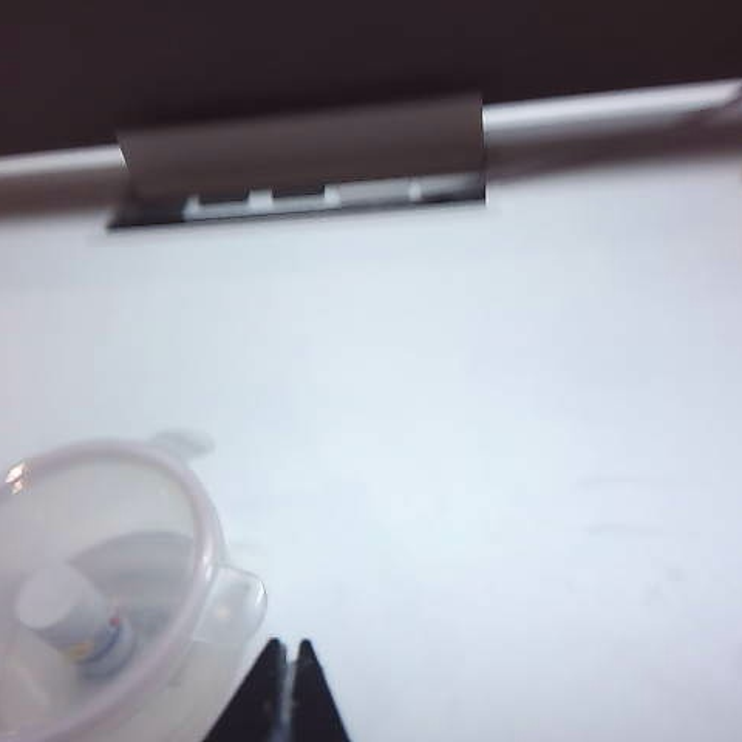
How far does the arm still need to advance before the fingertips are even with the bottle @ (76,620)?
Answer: 16.1 cm
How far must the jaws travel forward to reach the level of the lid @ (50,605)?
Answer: 16.4 cm
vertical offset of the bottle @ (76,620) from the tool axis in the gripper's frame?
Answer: 19.9 cm down
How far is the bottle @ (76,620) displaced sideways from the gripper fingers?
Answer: 12.6 cm left
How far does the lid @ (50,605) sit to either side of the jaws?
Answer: 13.8 cm left
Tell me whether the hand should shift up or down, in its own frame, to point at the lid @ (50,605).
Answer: down
